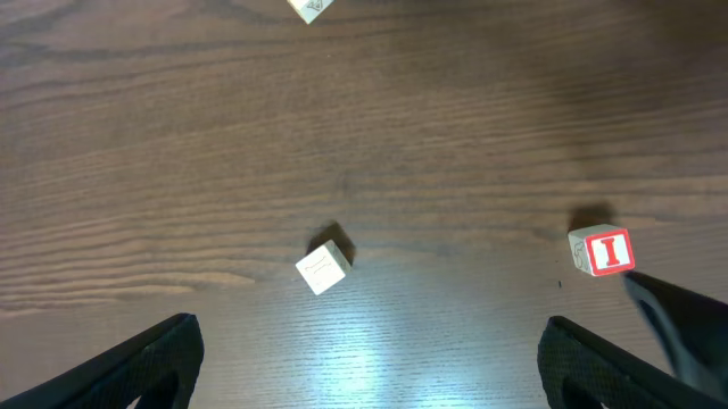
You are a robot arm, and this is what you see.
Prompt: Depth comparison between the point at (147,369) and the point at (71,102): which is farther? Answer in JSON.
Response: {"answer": "point at (71,102)"}

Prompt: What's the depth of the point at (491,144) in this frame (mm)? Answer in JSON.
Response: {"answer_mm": 299}

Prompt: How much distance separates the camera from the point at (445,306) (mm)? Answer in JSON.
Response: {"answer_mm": 310}

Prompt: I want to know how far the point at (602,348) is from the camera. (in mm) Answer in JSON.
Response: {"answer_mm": 74}

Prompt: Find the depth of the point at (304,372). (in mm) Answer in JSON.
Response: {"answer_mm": 328}

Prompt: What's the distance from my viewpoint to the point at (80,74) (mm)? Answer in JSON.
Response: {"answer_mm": 340}

